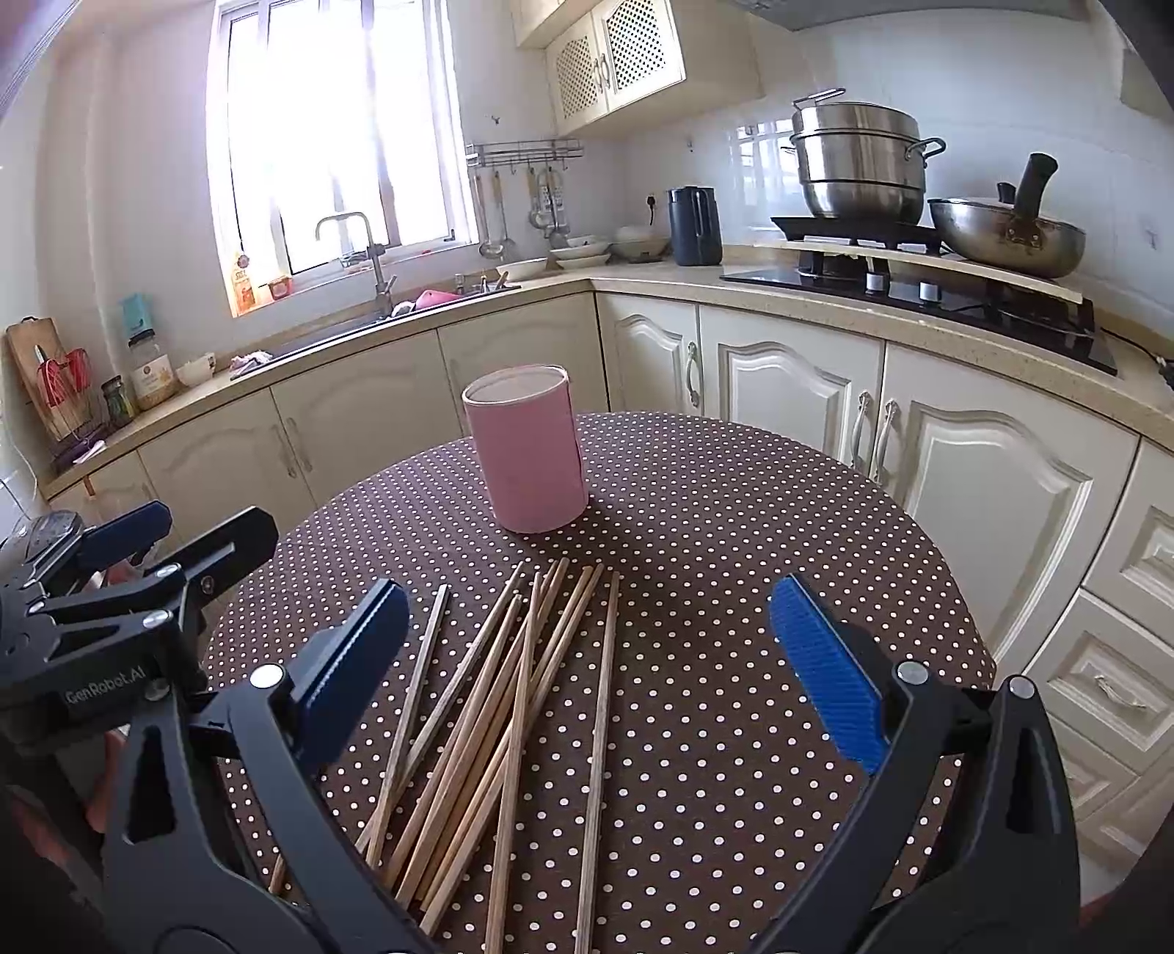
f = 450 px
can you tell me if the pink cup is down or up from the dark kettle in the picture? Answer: down
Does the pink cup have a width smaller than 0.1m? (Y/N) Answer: Y
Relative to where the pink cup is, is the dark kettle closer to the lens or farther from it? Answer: farther
